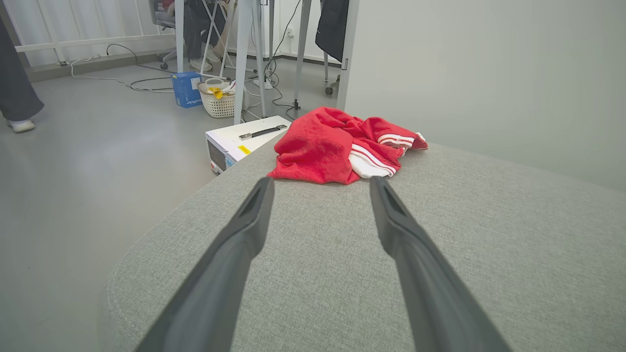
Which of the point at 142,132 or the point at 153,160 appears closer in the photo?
the point at 153,160

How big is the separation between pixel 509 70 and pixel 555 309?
530mm

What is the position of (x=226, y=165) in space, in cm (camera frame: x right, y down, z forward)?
(-27.4, -1.1, 75.2)

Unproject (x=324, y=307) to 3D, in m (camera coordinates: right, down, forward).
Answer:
(0.009, 0.112, 0.193)

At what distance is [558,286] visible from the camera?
20.7 centimetres

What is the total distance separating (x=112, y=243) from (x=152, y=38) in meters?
2.334

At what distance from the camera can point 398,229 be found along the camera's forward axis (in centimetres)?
8.0

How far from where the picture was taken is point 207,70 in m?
1.985

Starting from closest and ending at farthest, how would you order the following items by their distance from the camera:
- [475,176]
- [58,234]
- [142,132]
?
[475,176], [58,234], [142,132]

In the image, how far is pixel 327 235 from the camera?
0.815 feet

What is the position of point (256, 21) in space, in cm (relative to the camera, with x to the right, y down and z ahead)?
(-27.7, -72.3, 115.1)

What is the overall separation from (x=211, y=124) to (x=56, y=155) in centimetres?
68.8

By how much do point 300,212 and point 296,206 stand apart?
0.036 feet

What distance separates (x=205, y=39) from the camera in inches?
75.91

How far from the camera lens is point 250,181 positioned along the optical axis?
1.061 feet

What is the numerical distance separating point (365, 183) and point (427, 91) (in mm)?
435

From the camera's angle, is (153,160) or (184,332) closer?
(184,332)

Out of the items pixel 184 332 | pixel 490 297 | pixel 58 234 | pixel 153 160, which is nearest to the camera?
pixel 184 332

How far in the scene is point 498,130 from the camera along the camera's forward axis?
0.580 m

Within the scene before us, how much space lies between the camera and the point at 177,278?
0.202 m

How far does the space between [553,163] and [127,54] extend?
297.9 centimetres

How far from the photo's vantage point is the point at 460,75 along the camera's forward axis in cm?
56.9

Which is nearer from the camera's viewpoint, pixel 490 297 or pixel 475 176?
pixel 490 297
